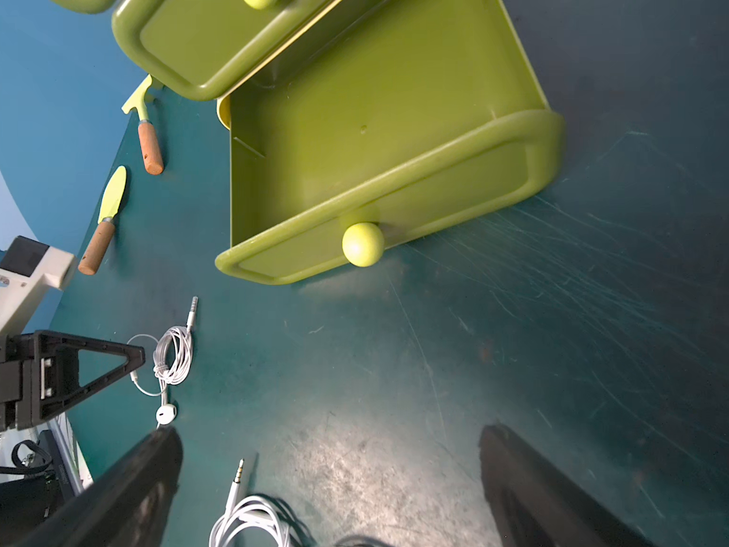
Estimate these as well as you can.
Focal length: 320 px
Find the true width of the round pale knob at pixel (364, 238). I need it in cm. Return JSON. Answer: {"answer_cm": 2.3}
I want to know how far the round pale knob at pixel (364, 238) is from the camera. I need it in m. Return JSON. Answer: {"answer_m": 0.173}
